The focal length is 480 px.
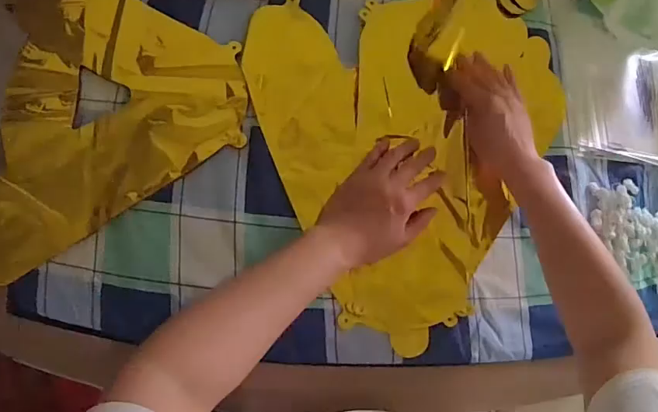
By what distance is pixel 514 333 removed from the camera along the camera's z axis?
0.477 metres

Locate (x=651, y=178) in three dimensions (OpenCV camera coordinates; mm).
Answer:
(441, -23, 550)

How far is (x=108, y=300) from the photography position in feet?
1.403

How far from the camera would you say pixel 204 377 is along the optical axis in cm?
32.7

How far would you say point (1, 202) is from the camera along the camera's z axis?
41.1 centimetres

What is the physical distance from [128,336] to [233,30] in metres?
0.337

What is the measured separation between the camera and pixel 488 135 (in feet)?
1.567

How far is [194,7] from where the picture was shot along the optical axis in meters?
0.493

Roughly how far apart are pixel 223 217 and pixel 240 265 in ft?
0.158

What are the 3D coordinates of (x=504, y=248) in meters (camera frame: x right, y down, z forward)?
(0.190, 0.051, 0.500)

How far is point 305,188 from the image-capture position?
47.8cm

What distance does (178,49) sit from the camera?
480 mm

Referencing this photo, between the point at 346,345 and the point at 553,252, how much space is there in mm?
215

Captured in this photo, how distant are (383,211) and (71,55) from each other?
0.384 m

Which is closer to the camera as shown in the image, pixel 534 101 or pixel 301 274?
pixel 301 274

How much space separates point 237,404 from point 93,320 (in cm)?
15.9

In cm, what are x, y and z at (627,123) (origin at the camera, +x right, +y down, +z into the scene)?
(40.3, -10.1, 55.0)

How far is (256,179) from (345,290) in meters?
0.140

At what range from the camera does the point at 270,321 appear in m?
0.388
